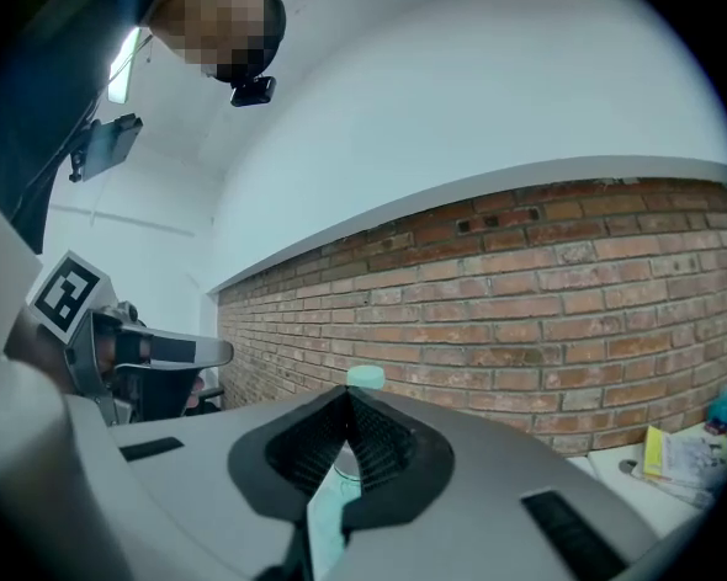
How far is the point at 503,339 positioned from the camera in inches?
15.57

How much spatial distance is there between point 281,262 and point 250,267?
17.9cm

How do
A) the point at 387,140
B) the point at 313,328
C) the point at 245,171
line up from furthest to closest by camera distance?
1. the point at 245,171
2. the point at 313,328
3. the point at 387,140

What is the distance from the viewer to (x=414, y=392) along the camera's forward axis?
49.7 centimetres

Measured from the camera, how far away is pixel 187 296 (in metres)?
1.53

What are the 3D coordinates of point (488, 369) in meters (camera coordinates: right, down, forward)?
(0.318, 0.196, 0.402)

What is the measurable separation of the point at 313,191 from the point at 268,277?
644 mm

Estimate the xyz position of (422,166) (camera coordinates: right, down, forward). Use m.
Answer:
(0.151, -0.313, 0.417)

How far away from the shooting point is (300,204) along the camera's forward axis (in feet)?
2.27

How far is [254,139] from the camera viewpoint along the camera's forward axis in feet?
4.52

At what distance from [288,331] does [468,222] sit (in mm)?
875

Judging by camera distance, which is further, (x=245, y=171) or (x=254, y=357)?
(x=245, y=171)

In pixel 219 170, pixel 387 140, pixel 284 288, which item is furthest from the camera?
pixel 219 170

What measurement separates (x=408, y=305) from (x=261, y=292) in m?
0.95

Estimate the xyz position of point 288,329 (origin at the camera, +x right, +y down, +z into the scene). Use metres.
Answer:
(-0.374, 0.195, 0.875)

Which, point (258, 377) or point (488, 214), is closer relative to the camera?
point (488, 214)

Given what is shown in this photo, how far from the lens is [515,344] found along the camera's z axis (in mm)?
376

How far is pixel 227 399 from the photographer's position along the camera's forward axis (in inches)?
54.63

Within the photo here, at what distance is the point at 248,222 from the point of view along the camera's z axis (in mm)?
1020

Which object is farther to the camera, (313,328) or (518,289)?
(313,328)

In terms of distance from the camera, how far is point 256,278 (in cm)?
114.9

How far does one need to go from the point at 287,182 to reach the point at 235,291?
1.08 meters

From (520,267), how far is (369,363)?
523 millimetres
